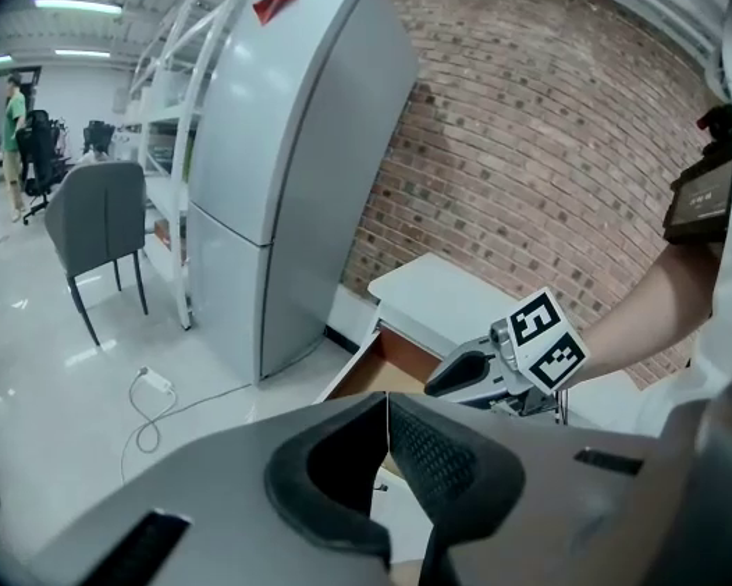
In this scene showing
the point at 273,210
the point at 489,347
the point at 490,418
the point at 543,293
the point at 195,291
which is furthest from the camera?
the point at 195,291

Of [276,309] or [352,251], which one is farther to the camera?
[352,251]

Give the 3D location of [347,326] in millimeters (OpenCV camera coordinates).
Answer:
(-116, 203, 1274)

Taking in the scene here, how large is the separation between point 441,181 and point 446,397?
2.935ft

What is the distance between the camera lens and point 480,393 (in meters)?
0.208

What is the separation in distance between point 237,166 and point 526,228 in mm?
1068

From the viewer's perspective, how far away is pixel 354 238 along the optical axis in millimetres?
1117

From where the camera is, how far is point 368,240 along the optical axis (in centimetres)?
108.2

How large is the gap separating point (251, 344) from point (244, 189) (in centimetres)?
53.4

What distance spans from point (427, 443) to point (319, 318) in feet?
3.802

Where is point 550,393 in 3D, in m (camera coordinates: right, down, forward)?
(0.190, 0.108, 0.161)

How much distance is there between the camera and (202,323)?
3.142 ft

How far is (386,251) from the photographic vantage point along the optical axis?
105.3 cm

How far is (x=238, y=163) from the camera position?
0.495m

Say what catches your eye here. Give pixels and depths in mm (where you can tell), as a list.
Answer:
- tall grey cabinet (276, 170): 457 mm
- grey chair (103, 220)

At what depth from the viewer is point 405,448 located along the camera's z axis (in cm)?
8.4

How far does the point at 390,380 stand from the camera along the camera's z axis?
564 mm

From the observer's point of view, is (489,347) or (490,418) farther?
(489,347)
